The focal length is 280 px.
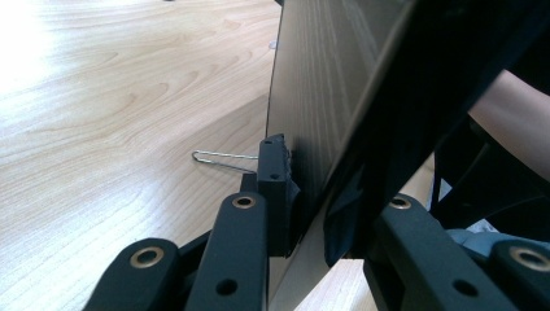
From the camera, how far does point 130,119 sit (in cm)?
27.6

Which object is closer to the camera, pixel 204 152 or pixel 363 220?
pixel 363 220

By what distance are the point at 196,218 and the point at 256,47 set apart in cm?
31.1

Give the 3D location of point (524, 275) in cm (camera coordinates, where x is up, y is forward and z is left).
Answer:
(-2.3, 5.4, -4.8)

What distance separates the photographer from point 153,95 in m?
0.31

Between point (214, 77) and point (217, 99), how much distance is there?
0.131ft

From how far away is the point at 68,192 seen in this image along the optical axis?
215 mm

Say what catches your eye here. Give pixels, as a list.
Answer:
- thin wire clip (221, 158)

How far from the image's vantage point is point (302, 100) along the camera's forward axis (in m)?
0.11

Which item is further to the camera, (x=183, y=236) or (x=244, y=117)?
(x=244, y=117)

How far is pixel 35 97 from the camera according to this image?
248 mm

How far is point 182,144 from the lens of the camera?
28.6cm

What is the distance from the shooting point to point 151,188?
0.25 m

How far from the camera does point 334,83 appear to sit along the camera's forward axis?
0.07m

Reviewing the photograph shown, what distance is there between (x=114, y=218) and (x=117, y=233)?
1.3 centimetres

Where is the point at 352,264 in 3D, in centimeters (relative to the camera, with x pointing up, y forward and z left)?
(-11.4, 29.2, -8.0)

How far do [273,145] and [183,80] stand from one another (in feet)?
0.88

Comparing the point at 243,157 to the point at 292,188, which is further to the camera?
the point at 243,157
